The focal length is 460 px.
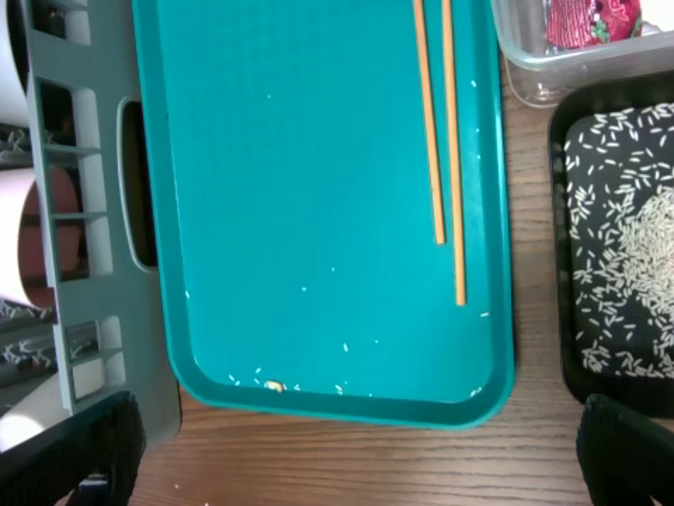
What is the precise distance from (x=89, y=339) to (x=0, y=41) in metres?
0.23

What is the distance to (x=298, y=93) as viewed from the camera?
1.177 feet

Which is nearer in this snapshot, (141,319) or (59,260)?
(59,260)

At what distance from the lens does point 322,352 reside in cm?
37.2

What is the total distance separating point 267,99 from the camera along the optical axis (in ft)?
1.22

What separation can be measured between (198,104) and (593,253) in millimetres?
334

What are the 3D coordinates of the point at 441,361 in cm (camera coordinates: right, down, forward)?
(7.7, 7.9, 32.9)

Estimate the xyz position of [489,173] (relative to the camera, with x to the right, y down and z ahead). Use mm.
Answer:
(102, -53, 300)

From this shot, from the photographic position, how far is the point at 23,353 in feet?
1.65

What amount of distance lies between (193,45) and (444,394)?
35.6 cm

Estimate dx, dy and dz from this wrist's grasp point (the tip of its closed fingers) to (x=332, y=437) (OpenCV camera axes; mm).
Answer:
(-8, 120, 287)

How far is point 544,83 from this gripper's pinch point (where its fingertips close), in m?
0.21

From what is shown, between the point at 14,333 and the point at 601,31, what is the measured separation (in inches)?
23.12

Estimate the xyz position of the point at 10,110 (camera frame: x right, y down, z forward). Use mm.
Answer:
(-251, -110, 360)

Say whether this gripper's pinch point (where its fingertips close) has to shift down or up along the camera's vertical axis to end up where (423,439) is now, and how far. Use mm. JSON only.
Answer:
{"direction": "down", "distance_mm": 108}

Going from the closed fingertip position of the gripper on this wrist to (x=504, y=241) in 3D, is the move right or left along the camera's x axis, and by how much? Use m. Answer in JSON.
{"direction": "right", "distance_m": 0.105}

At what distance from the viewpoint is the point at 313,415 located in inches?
14.43

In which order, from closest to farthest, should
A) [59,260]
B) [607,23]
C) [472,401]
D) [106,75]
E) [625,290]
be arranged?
[607,23] → [625,290] → [472,401] → [59,260] → [106,75]

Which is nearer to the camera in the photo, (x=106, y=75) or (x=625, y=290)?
(x=625, y=290)

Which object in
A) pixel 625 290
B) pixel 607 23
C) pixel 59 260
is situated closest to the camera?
pixel 607 23

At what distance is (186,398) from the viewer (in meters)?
0.45

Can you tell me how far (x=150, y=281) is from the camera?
0.43 m

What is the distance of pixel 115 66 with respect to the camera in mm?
401

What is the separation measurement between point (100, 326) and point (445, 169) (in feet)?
1.00

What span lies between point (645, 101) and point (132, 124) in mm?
396

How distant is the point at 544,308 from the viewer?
29.7 cm
